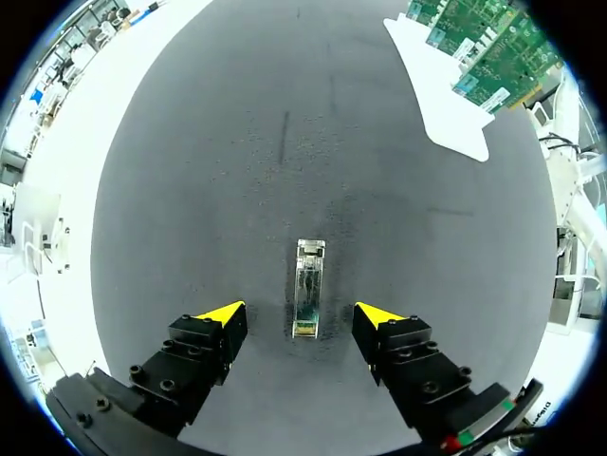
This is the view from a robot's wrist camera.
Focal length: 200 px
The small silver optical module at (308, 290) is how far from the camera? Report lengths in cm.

Around 10.8 cm

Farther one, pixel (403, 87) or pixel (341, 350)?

Pixel (403, 87)

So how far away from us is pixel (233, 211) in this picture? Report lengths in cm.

Around 11.4 cm

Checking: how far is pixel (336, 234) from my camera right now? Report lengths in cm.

Around 11.4 cm

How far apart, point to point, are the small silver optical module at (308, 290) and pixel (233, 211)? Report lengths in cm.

Around 6.3 cm

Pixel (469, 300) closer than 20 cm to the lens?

Yes

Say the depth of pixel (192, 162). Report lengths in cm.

Around 11.6 cm

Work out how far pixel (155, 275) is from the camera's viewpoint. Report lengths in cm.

Around 10.7 cm

